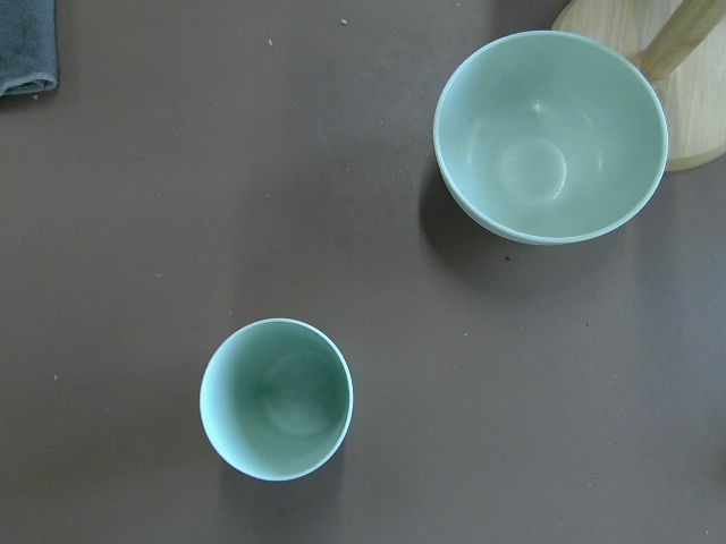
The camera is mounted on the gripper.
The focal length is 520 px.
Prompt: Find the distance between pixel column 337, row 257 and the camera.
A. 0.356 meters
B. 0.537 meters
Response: A

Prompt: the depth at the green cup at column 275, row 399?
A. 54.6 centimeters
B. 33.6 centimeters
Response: B

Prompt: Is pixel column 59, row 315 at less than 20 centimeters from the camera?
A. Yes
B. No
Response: B

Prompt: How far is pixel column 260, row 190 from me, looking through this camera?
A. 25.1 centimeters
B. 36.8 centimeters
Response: B

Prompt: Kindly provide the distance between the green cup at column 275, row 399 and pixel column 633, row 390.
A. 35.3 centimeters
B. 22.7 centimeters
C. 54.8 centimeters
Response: B

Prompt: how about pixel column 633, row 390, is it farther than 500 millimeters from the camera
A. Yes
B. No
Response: B

